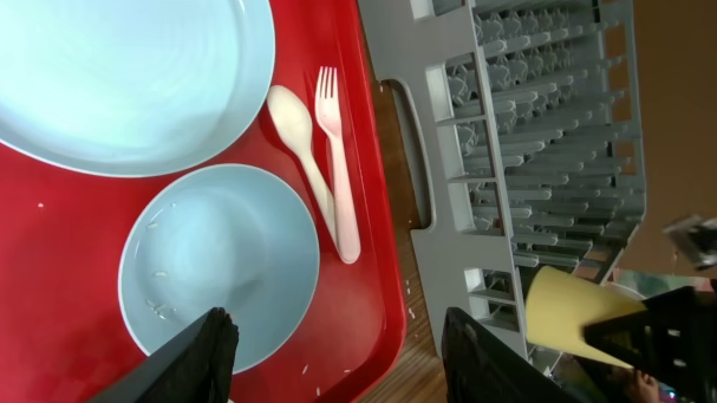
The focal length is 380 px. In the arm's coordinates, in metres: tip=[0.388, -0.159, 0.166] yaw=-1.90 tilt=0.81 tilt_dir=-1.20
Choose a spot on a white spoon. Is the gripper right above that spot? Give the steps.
White spoon: at (289, 114)
Going straight down, the gripper lands at: (155, 253)
Offset right in the image ≈ 0.089 m
Offset up in the image ≈ 0.098 m
Image right, in the arm's axes = (cos(yaw), sin(yaw)) = (cos(-1.90), sin(-1.90)) = (-0.323, -0.946)
Image up, in the arm's axes = (-sin(yaw), cos(yaw)) = (0.946, -0.323)
Move = offset right × image right + offset up × image up = 0.089 × (-0.323, -0.946) + 0.098 × (0.946, -0.323) = (0.064, -0.116) m
Goal = tip + move = (0.388, -0.159) + (0.064, -0.116) = (0.452, -0.275) m
Distance to move = √(0.064² + (-0.116)²) = 0.132 m
Lined up (within 0.02 m)? 0.132 ≥ 0.02, so no
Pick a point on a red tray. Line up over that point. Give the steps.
Red tray: at (49, 215)
Going straight down, the gripper lands at: (155, 253)
Offset right in the image ≈ -0.053 m
Offset up in the image ≈ 0.023 m
Image right, in the arm's axes = (cos(yaw), sin(yaw)) = (cos(-1.90), sin(-1.90)) = (-0.323, -0.946)
Image up, in the arm's axes = (-sin(yaw), cos(yaw)) = (0.946, -0.323)
Move = offset right × image right + offset up × image up = -0.053 × (-0.323, -0.946) + 0.023 × (0.946, -0.323) = (0.039, 0.043) m
Goal = tip + move = (0.388, -0.159) + (0.039, 0.043) = (0.427, -0.116) m
Distance to move = √(0.039² + 0.043²) = 0.058 m
Lined up to begin with (within 0.02 m)? 0.058 ≥ 0.02, so no
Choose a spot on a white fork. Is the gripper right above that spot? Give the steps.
White fork: at (327, 89)
Going straight down, the gripper lands at: (155, 253)
Offset right in the image ≈ 0.127 m
Offset up in the image ≈ 0.125 m
Image right, in the arm's axes = (cos(yaw), sin(yaw)) = (cos(-1.90), sin(-1.90)) = (-0.323, -0.946)
Image up, in the arm's axes = (-sin(yaw), cos(yaw)) = (0.946, -0.323)
Move = offset right × image right + offset up × image up = 0.127 × (-0.323, -0.946) + 0.125 × (0.946, -0.323) = (0.077, -0.161) m
Goal = tip + move = (0.388, -0.159) + (0.077, -0.161) = (0.465, -0.320) m
Distance to move = √(0.077² + (-0.161)²) = 0.178 m
Lined up (within 0.02 m)? 0.178 ≥ 0.02, so no
